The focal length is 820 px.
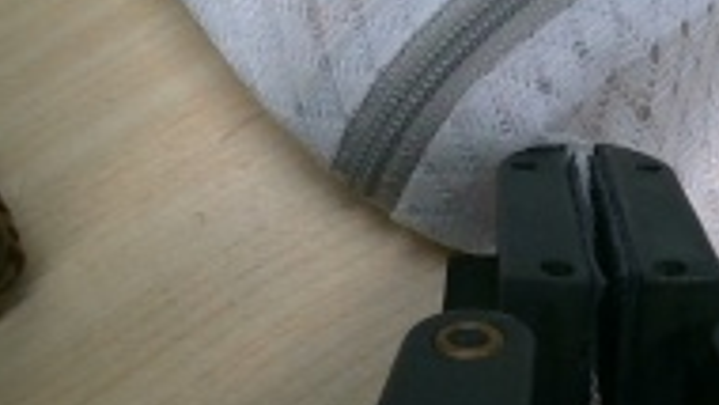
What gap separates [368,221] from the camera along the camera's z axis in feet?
0.377

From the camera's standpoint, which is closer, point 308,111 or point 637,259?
point 637,259

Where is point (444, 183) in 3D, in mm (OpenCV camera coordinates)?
(11, -2, 101)

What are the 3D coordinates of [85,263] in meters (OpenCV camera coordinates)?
(-0.035, 0.008, 0.118)

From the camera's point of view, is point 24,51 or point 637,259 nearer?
point 637,259

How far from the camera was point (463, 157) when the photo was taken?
0.101 m

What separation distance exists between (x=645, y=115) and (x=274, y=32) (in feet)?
0.182

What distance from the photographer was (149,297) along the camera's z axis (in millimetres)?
115

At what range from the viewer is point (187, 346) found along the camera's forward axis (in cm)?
11.2

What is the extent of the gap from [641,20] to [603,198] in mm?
37

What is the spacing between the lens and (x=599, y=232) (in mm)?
92

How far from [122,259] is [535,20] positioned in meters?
0.064

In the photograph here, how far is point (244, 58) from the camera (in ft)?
0.408

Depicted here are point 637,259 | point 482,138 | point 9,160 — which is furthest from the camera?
point 9,160

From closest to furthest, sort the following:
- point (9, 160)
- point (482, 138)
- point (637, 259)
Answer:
point (637, 259)
point (482, 138)
point (9, 160)

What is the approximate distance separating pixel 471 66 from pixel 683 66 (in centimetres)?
2.9

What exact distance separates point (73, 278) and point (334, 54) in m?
0.046

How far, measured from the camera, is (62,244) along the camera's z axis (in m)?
0.120

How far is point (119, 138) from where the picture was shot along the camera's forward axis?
0.409 ft

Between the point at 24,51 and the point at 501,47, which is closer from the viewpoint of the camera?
the point at 501,47

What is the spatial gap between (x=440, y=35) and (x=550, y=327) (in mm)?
46

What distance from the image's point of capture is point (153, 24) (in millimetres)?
131

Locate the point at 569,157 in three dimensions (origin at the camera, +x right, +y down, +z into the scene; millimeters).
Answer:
(26, -6, 100)
